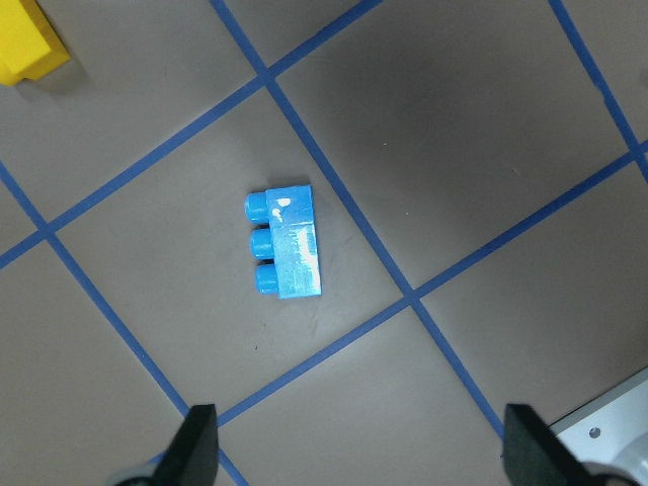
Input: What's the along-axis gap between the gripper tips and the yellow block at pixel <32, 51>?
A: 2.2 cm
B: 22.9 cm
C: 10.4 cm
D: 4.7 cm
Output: B: 22.9 cm
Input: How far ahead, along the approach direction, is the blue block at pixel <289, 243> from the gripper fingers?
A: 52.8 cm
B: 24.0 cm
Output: B: 24.0 cm
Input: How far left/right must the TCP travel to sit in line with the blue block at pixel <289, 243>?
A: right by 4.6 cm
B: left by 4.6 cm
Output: B: left by 4.6 cm
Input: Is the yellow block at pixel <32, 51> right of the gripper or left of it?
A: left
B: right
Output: A: left
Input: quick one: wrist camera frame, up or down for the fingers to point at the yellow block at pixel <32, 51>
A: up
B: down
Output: A: up
